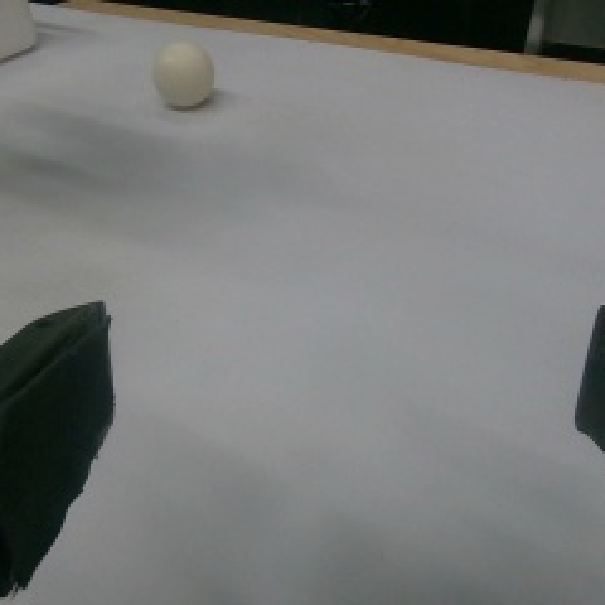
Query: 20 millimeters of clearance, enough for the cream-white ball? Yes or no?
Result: No.
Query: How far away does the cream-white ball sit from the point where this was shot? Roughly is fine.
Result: About 340 millimeters.
